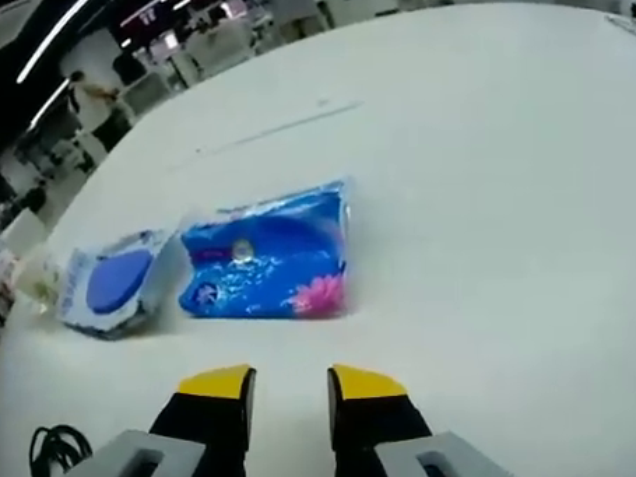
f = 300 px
Range to the surface at [456, 232]?
179 mm.
Find which of the wipes pack @ [113, 284] and the blue tissue pack @ [267, 256] lies farther from the camera.
The wipes pack.
Out of the surface at [188, 58] and the surface at [242, 237], which one is the farther away?
The surface at [188, 58].
